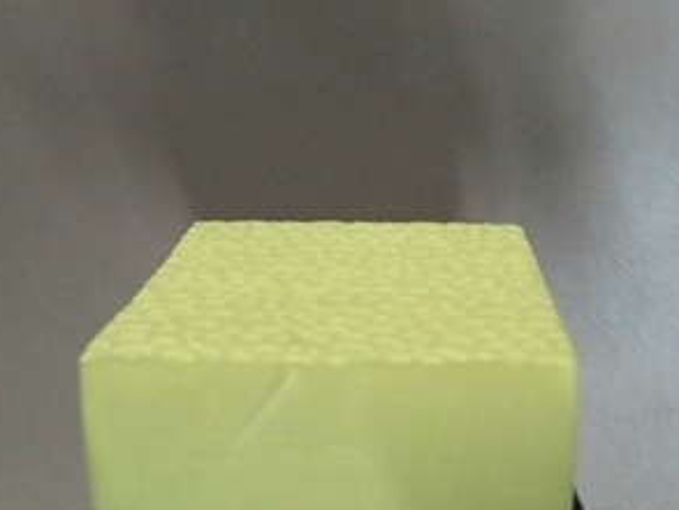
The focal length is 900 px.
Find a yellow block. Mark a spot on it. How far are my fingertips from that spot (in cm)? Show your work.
Where the fingertips would meet: at (356, 460), depth ≈ 16.4 cm
Yellow block: at (330, 406), depth ≈ 10.6 cm
Forward = object depth - fingertip depth = 10.6 - 16.4 = -5.8 cm
Right of the fingertips ≈ 0.1 cm
Down from the fingertips ≈ -2.7 cm
Total distance = √(forward² + right² + down²) = √((-5.8)² + 0.1² + (-2.7)²) = 6.4 cm
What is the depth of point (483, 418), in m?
0.11
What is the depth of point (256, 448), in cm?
10.7
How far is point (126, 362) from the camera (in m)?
0.10
